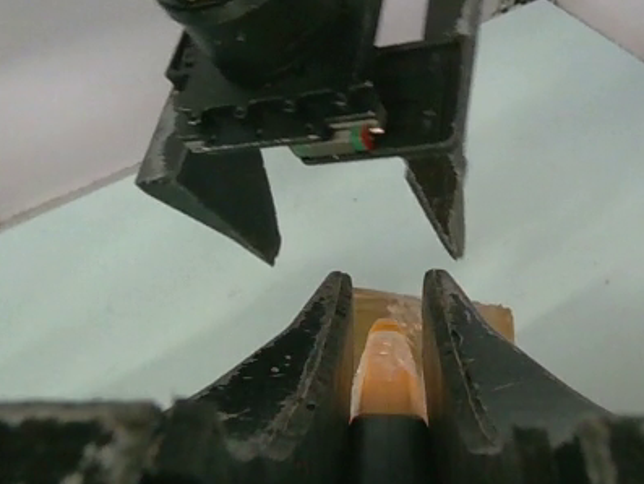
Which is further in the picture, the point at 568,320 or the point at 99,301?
the point at 99,301

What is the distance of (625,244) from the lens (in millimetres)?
534

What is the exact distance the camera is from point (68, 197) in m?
0.69

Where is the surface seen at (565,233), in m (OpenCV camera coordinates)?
(0.196, -0.007, 0.548)

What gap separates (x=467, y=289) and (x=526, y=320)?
5.0cm

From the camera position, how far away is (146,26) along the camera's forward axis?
625 millimetres

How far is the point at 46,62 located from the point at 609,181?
0.49 m

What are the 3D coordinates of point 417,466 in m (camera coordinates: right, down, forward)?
(0.014, 0.031, 0.098)

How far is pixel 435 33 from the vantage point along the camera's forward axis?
0.852ft

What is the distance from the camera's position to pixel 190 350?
519mm

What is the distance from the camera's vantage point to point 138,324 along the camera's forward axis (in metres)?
0.54

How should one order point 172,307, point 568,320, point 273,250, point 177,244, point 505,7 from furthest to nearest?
point 505,7
point 177,244
point 172,307
point 568,320
point 273,250

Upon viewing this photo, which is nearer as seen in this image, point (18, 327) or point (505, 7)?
point (18, 327)

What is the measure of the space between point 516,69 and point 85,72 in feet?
1.35

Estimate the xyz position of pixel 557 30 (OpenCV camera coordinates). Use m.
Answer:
(0.255, -0.230, 0.725)

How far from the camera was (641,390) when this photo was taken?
45.5cm

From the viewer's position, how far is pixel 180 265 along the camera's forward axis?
570mm

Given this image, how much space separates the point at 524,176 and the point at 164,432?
0.59 m

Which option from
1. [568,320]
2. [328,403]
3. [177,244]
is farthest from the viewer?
[177,244]

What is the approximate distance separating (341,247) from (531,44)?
1.088 ft

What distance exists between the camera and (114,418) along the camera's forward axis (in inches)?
1.47

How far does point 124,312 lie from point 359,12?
363 millimetres

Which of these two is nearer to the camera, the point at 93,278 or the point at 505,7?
the point at 93,278
